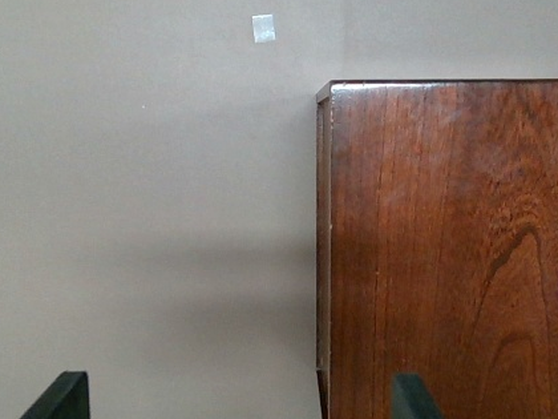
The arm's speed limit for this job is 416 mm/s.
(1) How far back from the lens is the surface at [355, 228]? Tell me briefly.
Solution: Looks like 40.5 centimeters.
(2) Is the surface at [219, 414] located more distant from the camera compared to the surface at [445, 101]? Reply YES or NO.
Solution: YES
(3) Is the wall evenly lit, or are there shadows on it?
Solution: Soft shadows on it
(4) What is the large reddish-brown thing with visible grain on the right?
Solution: It looks like a piece of polished wooden furniture, such as a cabinet.
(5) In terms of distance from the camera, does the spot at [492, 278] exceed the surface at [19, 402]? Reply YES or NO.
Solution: NO
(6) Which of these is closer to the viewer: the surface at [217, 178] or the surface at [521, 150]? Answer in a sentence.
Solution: The closer one is the surface at [521, 150].
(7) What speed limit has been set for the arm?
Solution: 416 mm/s
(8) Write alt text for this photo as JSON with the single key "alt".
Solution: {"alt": "A glossy brown wooden piece of furniture against a plain grey wall, with a small pale square on the wall and dark gripper tips at the bottom edge."}
